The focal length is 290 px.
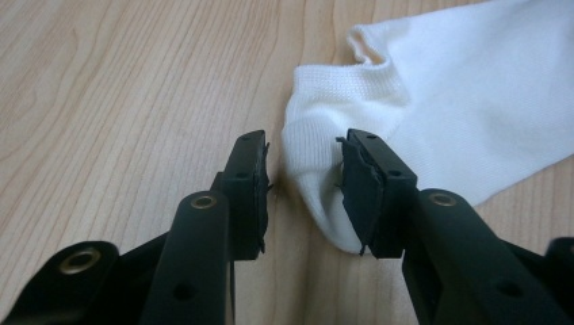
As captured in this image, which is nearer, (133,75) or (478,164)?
(478,164)

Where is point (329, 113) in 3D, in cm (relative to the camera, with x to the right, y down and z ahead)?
(1.5, -1.7, 10.3)

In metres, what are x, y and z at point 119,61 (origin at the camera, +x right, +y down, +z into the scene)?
(-0.078, -0.047, 0.136)

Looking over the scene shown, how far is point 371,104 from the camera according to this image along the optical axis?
0.106m

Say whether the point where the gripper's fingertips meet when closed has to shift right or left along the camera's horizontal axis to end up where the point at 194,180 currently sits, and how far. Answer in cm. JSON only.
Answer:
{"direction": "left", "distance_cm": 4.6}

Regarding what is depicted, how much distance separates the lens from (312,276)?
10.2 centimetres

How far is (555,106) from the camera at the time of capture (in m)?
0.098

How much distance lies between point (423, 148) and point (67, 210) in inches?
5.34

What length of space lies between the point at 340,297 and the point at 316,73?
0.254 ft

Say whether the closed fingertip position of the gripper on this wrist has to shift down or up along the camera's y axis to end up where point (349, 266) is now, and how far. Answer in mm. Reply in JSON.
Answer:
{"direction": "down", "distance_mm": 34}

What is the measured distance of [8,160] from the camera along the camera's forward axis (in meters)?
0.122

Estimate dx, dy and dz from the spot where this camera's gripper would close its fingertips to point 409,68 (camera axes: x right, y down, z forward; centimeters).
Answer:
(3.7, -3.8, 0.1)

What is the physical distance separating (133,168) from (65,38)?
0.265ft

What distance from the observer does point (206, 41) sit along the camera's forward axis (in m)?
0.137

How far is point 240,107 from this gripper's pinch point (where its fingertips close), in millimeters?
41

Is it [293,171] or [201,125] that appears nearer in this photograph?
[293,171]

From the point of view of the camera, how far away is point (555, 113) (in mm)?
98

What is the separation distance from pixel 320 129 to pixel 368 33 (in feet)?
0.163

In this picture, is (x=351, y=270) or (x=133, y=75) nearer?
(x=351, y=270)

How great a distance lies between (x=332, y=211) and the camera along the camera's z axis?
94 mm

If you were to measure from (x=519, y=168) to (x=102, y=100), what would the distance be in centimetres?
16.6

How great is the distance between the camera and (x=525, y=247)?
10.2 cm

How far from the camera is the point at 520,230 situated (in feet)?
0.340

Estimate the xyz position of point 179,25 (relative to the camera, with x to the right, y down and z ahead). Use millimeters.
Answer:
(-52, -67, 141)
